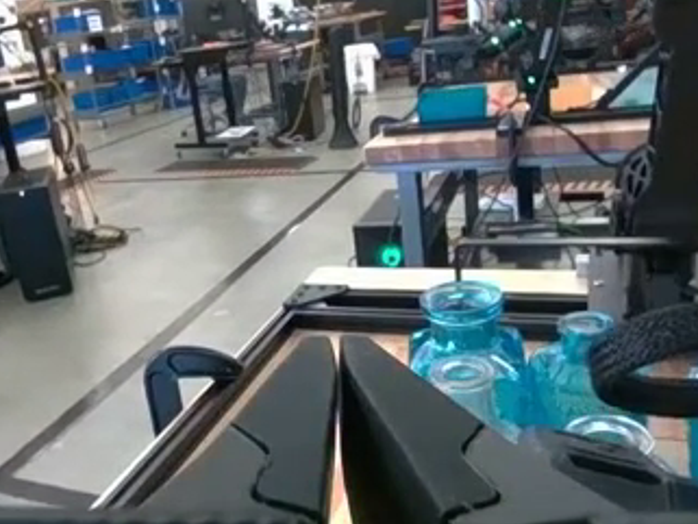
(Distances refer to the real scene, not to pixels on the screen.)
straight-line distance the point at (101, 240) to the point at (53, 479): 2.32 m
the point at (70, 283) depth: 3.49 m
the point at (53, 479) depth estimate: 2.01 m
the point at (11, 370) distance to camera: 2.69 m
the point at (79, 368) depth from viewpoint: 2.67 m
